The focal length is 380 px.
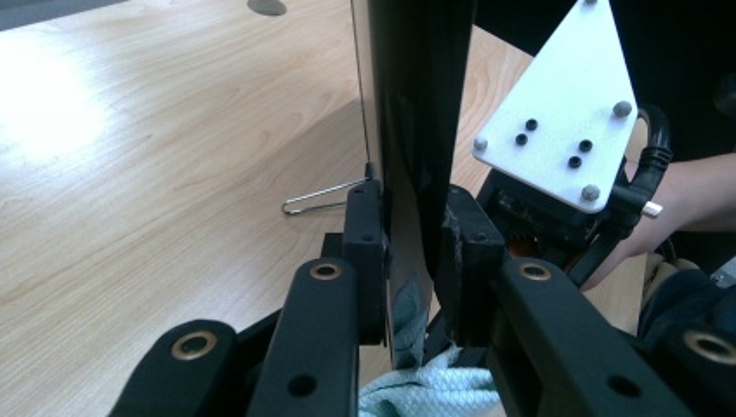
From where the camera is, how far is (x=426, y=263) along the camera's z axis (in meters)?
0.093

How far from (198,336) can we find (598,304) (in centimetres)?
33.6

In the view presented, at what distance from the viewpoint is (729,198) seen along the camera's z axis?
22.9 centimetres

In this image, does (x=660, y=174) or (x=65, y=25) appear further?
(x=65, y=25)

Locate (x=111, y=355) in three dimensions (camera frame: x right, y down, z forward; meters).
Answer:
(-0.143, 0.082, 0.209)

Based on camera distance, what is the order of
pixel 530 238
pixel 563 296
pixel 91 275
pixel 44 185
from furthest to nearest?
pixel 44 185, pixel 91 275, pixel 530 238, pixel 563 296

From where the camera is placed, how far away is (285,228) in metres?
0.285

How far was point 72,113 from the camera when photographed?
303 mm

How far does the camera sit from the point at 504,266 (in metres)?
0.078

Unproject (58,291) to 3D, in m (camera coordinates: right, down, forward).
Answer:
(-0.184, 0.049, 0.222)

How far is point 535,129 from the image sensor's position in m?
0.144

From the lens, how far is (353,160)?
0.346 m

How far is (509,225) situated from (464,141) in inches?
8.76

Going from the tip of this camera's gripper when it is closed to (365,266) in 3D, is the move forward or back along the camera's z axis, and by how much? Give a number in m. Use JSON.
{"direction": "back", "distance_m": 0.029}

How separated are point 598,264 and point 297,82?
328 millimetres

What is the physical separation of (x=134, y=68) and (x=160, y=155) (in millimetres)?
117

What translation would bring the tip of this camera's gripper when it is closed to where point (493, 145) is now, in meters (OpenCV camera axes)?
(0.040, -0.027, 0.038)

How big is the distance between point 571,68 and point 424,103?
4.28 inches

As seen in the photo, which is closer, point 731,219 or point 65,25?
point 731,219

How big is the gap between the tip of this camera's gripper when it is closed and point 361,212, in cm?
2.0

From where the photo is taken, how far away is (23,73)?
0.316 metres

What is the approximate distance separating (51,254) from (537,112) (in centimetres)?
28.5

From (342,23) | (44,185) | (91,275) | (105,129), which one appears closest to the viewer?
(91,275)

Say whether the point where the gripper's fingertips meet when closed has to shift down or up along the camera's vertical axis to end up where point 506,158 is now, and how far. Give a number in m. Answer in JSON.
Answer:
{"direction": "up", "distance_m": 0.021}

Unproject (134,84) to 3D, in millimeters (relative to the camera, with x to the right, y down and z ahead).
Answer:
(-212, -113, 339)

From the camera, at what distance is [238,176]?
30.4 cm

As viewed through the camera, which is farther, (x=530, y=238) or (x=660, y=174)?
(x=530, y=238)
